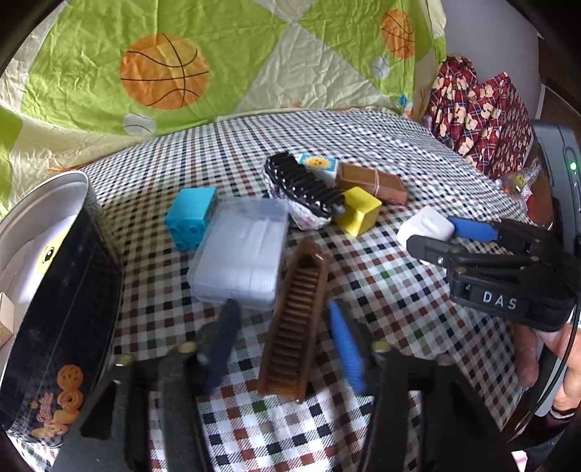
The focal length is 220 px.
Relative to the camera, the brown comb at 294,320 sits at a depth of 0.113 metres.
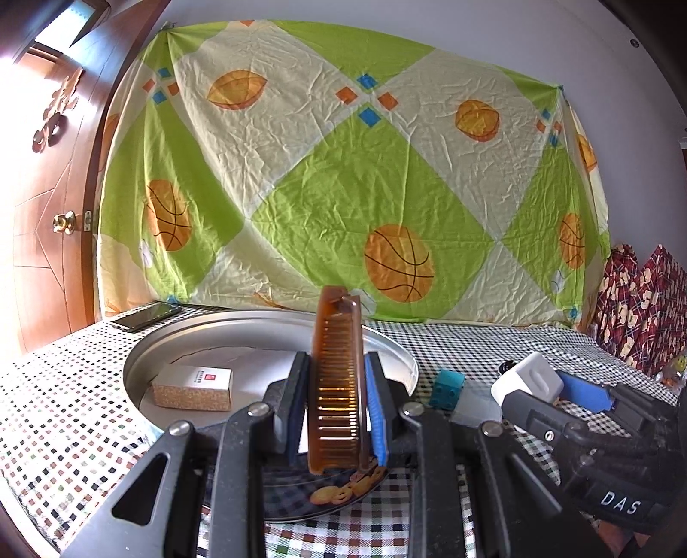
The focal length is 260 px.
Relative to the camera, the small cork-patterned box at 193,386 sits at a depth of 0.201 metres.
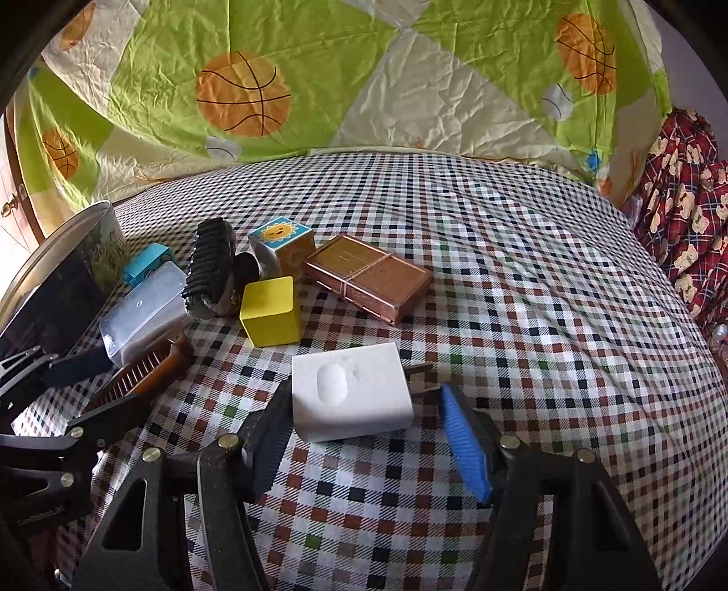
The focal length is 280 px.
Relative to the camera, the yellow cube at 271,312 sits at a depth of 0.135 metres.
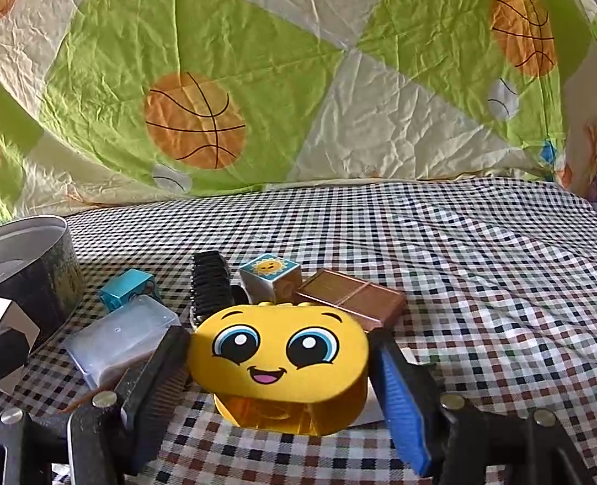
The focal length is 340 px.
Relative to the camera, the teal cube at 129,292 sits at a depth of 0.237 metres.
